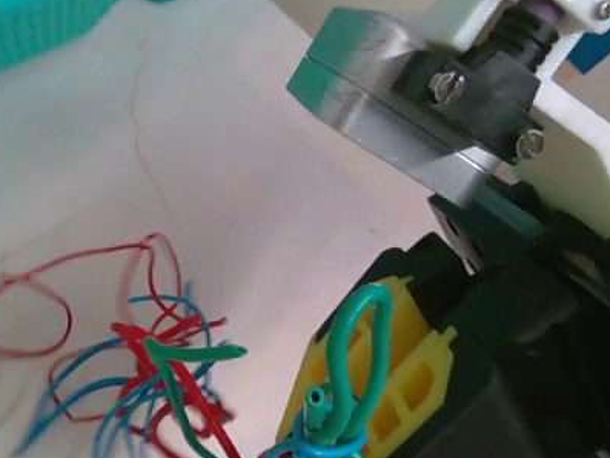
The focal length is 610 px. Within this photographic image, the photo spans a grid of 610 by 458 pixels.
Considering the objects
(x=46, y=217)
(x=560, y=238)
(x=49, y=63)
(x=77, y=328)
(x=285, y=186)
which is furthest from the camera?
(x=285, y=186)

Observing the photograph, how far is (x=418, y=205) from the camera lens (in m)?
0.530

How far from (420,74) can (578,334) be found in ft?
0.206

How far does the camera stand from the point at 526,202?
16.9 cm

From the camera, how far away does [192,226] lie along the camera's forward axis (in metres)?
0.351

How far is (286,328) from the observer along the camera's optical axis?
1.148 feet

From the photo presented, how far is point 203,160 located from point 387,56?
0.289 metres

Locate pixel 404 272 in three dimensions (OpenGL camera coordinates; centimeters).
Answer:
(2.8, -1.3, -17.2)

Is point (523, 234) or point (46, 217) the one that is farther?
point (46, 217)

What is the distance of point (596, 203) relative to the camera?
0.462 ft

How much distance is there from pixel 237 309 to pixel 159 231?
62 mm

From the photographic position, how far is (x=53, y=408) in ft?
0.787

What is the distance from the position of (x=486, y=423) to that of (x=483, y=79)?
0.068 metres

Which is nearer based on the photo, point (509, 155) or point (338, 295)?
point (509, 155)

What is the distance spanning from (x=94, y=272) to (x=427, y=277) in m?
0.187

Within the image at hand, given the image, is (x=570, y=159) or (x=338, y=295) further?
(x=338, y=295)

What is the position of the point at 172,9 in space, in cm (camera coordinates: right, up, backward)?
(-10.3, 17.0, -47.4)

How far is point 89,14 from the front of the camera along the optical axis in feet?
1.136

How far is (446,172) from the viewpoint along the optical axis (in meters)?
0.125

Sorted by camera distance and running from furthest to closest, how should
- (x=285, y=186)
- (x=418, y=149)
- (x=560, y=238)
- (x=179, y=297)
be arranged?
(x=285, y=186) → (x=179, y=297) → (x=560, y=238) → (x=418, y=149)

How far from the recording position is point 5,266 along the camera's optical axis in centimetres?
26.4

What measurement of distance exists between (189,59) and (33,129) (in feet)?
0.527

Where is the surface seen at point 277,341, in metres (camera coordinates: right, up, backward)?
(-0.016, -0.064, -0.339)
